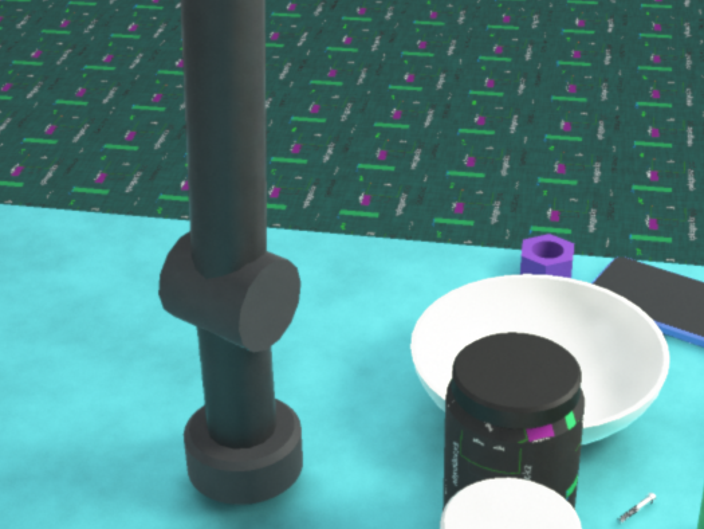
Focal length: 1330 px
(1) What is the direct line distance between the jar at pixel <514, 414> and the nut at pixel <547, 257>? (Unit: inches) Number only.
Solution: 13.4
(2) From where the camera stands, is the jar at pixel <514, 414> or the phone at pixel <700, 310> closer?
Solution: jar
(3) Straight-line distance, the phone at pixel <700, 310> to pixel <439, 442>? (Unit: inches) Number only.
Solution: 9.1
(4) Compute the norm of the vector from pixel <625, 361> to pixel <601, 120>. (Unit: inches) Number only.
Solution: 81.8
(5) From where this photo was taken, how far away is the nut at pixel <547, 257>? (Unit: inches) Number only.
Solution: 40.4
